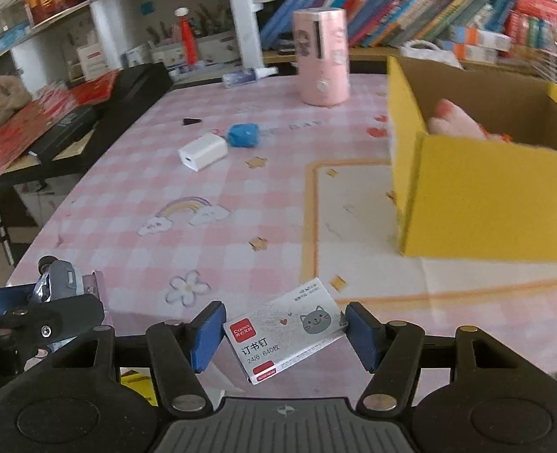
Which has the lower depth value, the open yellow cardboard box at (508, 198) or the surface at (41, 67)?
the open yellow cardboard box at (508, 198)
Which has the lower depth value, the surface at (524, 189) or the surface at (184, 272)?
the surface at (524, 189)
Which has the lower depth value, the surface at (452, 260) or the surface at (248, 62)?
the surface at (452, 260)
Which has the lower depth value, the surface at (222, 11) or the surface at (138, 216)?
the surface at (138, 216)
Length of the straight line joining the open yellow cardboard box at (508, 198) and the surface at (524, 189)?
1.5cm
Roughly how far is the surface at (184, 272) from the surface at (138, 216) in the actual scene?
11.6cm
